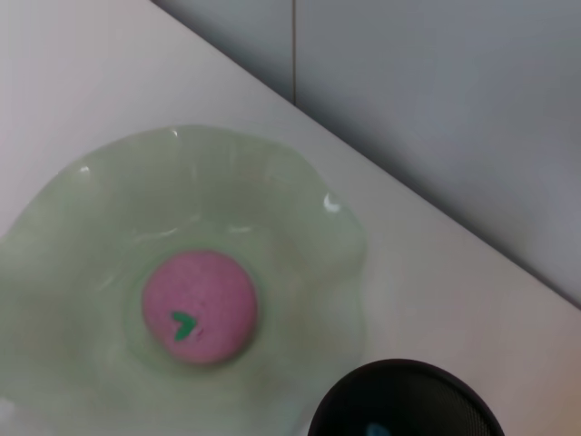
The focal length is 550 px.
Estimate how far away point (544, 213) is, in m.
0.353
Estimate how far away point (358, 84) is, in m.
0.405
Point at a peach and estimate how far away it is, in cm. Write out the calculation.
Pixel: (200, 307)
Edge pixels: (160, 265), (242, 347)
Span in the image = sqrt((242 - 160)^2 + (347 - 265)^2) = 116 px
Physical span ≈ 6.8 cm
Depth = focal length * physical span / span in the image = 550 * 6.8 / 116 = 32.2 cm
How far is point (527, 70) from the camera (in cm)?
29.8
